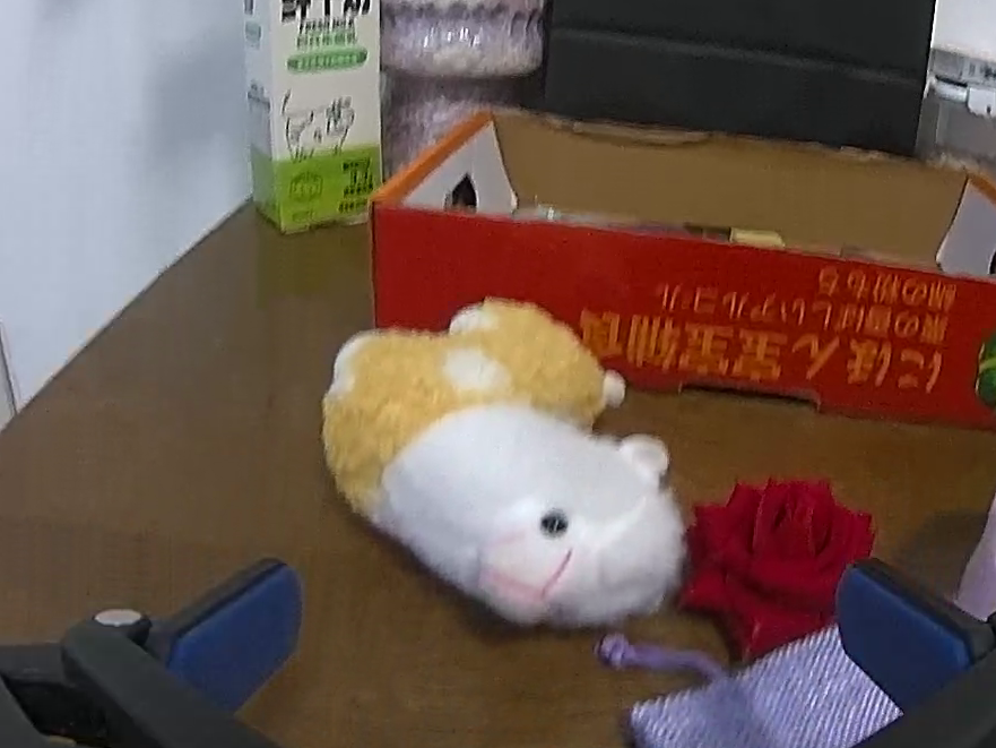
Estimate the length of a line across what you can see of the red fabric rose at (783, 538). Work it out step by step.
Real size ≈ 4.9 cm
Edge pixels: (721, 621), (826, 482)
Size in the image = √((826 - 721)² + (621 - 482)²) = 174 px
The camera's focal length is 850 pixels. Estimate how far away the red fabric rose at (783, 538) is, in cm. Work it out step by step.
Distance = focal length · real size / size in the image = 850 · 4.9 / 174 = 23.9 cm
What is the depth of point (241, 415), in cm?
31.3
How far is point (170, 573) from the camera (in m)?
0.231
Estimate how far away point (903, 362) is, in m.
0.329
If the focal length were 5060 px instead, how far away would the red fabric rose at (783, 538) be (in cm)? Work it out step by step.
Distance = focal length · real size / size in the image = 5060 · 4.9 / 174 = 142.5 cm
